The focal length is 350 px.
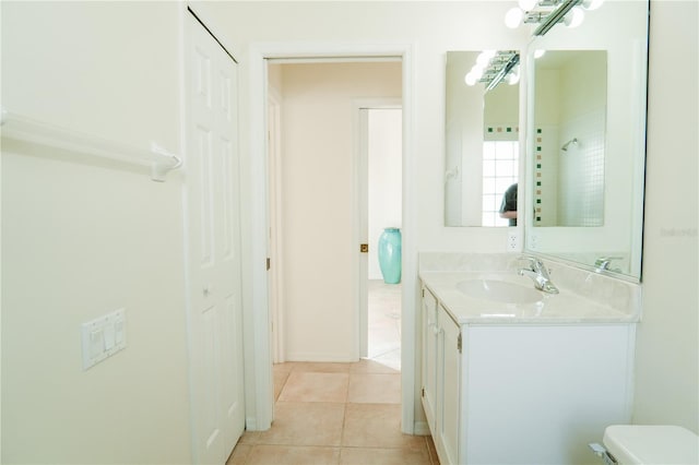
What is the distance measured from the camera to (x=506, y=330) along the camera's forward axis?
118cm

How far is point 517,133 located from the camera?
77.4 inches

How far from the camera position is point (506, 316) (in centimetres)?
117

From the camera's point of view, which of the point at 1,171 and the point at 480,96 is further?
the point at 480,96

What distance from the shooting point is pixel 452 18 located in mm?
1896

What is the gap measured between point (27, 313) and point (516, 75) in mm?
2244

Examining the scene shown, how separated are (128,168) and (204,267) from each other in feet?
1.99

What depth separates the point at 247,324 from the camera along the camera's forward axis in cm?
200

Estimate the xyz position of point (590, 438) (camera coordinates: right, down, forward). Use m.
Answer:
(0.81, 0.70, 1.18)

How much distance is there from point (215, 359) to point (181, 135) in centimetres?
101

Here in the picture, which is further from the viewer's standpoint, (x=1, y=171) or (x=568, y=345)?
(x=568, y=345)

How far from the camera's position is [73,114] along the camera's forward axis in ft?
2.72

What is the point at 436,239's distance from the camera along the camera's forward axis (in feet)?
6.48

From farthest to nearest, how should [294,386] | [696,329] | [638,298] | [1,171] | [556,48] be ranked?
[294,386]
[556,48]
[638,298]
[696,329]
[1,171]

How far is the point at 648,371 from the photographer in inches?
45.5

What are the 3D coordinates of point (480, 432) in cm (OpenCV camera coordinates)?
(44, 68, 118)

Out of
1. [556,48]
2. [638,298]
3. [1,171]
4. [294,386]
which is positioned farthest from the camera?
[294,386]

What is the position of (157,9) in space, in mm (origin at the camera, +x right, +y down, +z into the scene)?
(-647, -754, 1180)

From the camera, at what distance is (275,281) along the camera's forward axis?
287 centimetres

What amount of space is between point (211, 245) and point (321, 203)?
137 centimetres

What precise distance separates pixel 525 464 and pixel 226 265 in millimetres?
1486

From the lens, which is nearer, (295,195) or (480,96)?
(480,96)

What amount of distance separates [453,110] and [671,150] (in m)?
1.06
